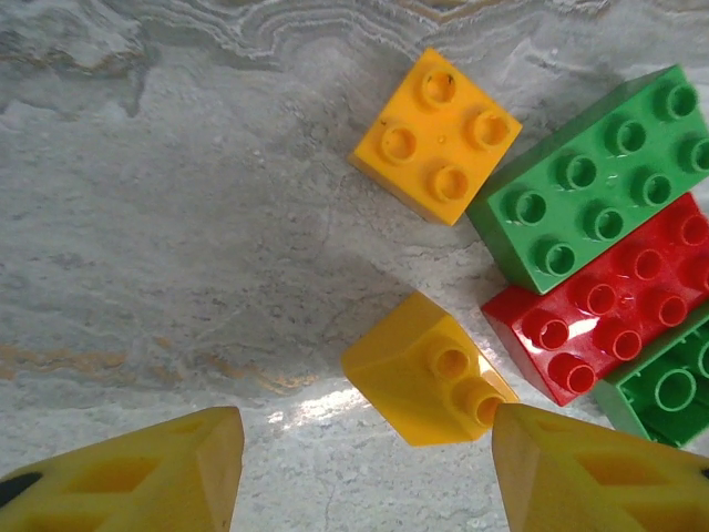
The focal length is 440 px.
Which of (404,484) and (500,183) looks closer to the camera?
(500,183)

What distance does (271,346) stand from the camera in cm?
12.8

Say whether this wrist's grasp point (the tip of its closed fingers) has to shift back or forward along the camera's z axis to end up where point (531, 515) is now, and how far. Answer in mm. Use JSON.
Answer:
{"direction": "back", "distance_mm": 19}

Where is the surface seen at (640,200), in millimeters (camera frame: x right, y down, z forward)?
(74, -18, 114)

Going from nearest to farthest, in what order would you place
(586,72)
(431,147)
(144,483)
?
(144,483), (431,147), (586,72)

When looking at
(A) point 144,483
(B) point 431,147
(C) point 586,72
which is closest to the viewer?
(A) point 144,483

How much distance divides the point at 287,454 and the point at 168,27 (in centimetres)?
12.5

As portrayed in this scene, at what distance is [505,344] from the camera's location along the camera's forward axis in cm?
13.4

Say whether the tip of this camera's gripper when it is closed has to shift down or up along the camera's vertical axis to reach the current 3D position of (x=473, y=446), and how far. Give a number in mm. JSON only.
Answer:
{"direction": "down", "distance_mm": 24}

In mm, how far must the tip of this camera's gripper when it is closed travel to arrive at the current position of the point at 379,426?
47

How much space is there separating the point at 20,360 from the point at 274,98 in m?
0.100

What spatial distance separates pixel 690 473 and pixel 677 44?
0.428 ft

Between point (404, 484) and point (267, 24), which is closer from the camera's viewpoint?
point (267, 24)

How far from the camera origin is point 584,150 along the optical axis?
0.112m

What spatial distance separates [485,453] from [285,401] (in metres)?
0.069

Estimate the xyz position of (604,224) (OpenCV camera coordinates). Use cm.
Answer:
(6.5, -1.1, 11.5)

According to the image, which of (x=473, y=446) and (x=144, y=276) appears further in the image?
(x=473, y=446)

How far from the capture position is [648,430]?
0.132 metres

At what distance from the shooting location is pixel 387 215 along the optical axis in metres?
0.127

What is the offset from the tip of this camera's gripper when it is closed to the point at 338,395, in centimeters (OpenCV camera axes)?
(-0.8, 0.4, 4.0)

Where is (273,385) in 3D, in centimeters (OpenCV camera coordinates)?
(-2.6, 3.5, 13.0)

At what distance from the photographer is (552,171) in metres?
0.112

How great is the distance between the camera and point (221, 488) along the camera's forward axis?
82 millimetres

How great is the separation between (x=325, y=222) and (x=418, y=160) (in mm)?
33

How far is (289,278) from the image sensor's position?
0.126 meters

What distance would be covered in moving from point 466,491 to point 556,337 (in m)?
0.065

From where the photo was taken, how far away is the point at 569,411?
14.6cm
